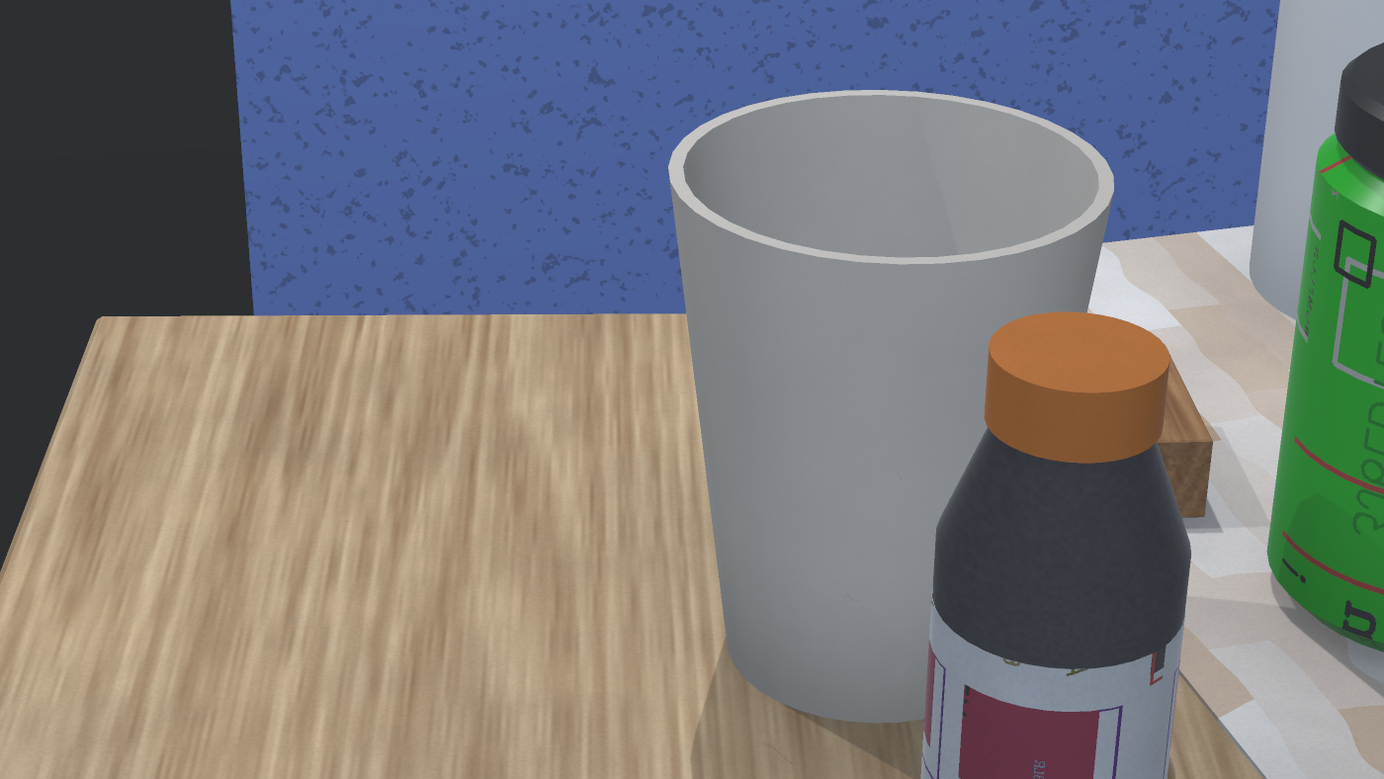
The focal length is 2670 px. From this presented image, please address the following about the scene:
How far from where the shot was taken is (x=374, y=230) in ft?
3.632

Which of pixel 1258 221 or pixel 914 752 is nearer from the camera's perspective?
pixel 914 752

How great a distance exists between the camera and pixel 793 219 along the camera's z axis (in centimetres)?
57.6

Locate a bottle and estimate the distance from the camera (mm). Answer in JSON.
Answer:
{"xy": [1060, 565], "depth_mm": 442}

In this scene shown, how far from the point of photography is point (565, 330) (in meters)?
0.720

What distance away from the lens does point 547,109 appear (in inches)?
42.69

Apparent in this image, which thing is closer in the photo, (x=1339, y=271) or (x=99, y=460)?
(x=1339, y=271)

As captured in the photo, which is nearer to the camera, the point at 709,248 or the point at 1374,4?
the point at 709,248

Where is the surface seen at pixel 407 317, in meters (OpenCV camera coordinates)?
(-0.077, -0.020, 0.727)

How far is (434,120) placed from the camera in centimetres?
108.5

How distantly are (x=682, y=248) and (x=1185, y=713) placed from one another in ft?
0.481

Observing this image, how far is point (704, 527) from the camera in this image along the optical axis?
629 mm

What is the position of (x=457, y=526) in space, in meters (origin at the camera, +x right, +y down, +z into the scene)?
(-0.055, 0.032, 0.628)

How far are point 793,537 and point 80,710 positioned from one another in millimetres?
155

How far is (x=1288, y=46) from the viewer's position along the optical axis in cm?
70.9

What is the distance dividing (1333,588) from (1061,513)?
159mm

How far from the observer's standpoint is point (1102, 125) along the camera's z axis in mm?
1095

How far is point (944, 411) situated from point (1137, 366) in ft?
0.259
